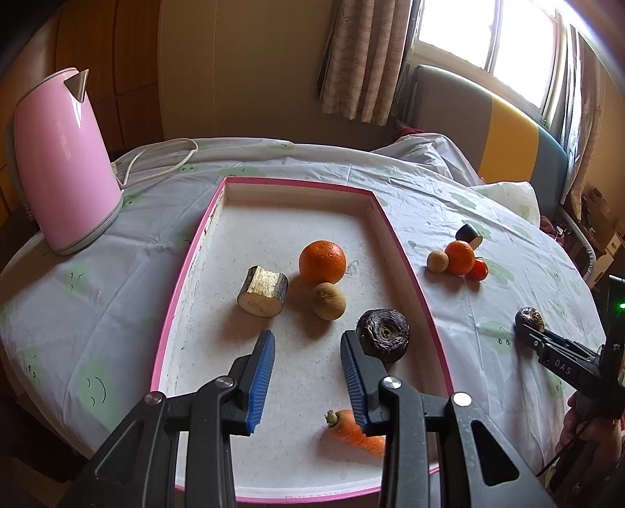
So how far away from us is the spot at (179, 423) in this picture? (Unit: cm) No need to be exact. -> 6 centimeters.
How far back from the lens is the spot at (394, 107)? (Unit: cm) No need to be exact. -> 92 centimeters.
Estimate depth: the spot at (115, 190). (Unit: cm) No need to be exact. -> 25 centimeters.
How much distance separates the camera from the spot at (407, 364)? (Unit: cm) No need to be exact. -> 17 centimeters.
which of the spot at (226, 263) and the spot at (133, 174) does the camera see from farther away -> The spot at (133, 174).
